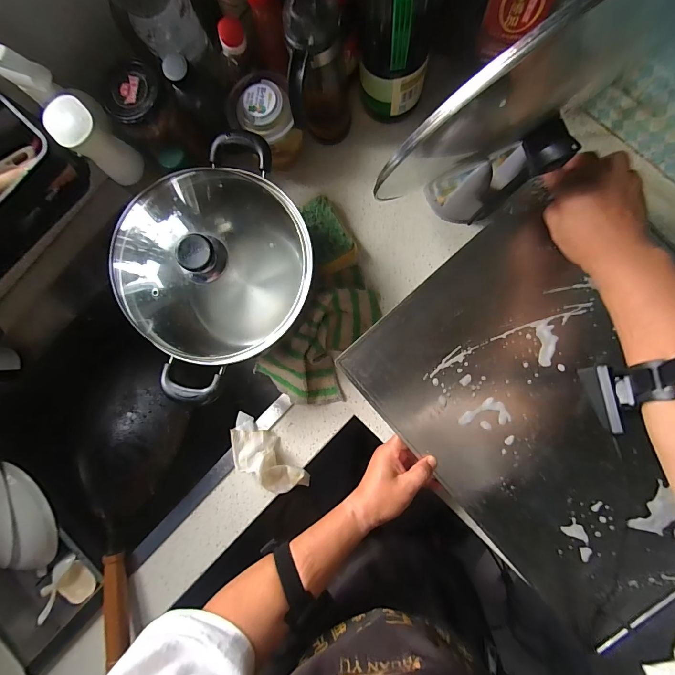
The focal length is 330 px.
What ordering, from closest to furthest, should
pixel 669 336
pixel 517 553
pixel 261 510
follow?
pixel 669 336 → pixel 517 553 → pixel 261 510

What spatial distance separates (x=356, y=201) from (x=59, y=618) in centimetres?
89.9

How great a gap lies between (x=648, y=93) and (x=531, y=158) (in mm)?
286

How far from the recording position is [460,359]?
45.3cm

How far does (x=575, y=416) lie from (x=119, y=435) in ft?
2.09

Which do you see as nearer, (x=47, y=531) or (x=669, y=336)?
(x=669, y=336)

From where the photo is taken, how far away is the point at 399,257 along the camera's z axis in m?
0.54

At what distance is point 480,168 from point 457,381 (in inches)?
10.64

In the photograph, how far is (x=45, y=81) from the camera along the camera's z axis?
1.220ft

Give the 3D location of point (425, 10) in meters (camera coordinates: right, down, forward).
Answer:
(0.104, -0.389, 0.397)

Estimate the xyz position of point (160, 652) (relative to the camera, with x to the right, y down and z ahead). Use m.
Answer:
(-0.164, 0.291, 0.308)

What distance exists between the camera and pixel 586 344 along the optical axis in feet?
1.45

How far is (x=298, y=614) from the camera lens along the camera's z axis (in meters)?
0.37

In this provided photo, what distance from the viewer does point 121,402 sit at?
518 millimetres

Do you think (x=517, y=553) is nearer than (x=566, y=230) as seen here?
No

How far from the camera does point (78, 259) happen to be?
611 millimetres

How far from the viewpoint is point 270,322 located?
0.50 m

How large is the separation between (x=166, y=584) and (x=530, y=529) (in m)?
0.57

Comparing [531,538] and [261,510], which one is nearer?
[531,538]

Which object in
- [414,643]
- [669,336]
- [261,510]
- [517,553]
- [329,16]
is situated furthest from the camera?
[261,510]

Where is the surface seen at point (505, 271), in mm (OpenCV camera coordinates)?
(231, -91, 459)

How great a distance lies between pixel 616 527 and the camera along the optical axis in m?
0.43

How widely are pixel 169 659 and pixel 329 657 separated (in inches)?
5.80
